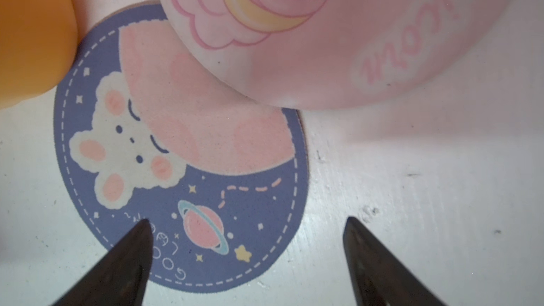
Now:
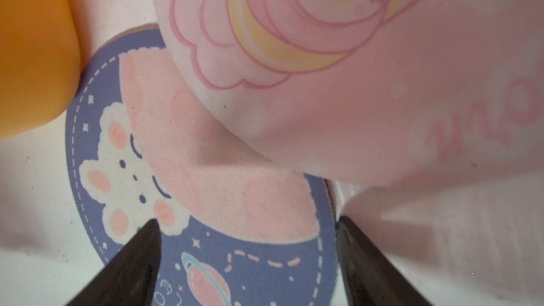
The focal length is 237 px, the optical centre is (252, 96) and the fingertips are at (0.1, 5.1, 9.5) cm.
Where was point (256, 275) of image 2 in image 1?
[246, 203]
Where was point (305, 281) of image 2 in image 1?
[285, 197]
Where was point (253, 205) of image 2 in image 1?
[243, 143]
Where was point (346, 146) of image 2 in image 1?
[310, 83]
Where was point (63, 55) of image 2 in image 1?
[66, 28]
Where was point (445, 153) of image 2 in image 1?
[372, 79]
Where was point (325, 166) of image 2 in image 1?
[296, 100]
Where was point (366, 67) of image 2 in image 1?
[321, 25]
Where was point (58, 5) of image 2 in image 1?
out of view
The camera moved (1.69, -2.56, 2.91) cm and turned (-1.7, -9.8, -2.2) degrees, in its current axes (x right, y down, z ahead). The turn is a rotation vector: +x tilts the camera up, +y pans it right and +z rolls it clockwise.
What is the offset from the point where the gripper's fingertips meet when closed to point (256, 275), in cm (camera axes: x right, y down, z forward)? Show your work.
Same point in image 1: (246, 203)
Lens distortion: small
With the camera's turn undone = (246, 203) rotated by (1.7, 9.8, 2.2) degrees = (283, 196)
Disparity in y = 196 - 275 = -79 px
Pixels from centre = 196 - 96 = 100 px
Depth = (focal length * move down - pixels from centre * move ahead) / disparity = (237 * (-2.56) - 100 * 2.91) / (-79) = (-606.72 - 291) / (-79) = -897.72 / (-79) = 11.4 cm
Right of the camera ≈ 0.2 cm
Down from the camera ≈ 8.0 cm
From the fingertips = (right, down, depth) - fingertips = (0.2, 8.0, 11.4) - (0.1, 5.1, 9.5) = (0.1, 2.9, 1.9) cm
Would the fingertips close on that exact spot? no
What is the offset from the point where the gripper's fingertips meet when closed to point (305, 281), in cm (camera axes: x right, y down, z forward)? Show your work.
Same point in image 1: (285, 197)
Lens distortion: small
With the camera's turn undone = (285, 197) rotated by (1.7, 9.8, 2.2) degrees = (323, 194)
Disparity in y = 194 - 281 = -87 px
Pixels from centre = 194 - 96 = 98 px
Depth = (focal length * move down - pixels from centre * move ahead) / disparity = (237 * (-2.56) - 98 * 2.91) / (-87) = (-606.72 - 285.18) / (-87) = -891.9 / (-87) = 10.3 cm
Right of the camera ≈ 2.3 cm
Down from the camera ≈ 7.5 cm
From the fingertips = (right, down, depth) - fingertips = (2.3, 7.5, 10.3) - (0.1, 5.1, 9.5) = (2.2, 2.4, 0.8) cm
Would the fingertips close on that exact spot? no
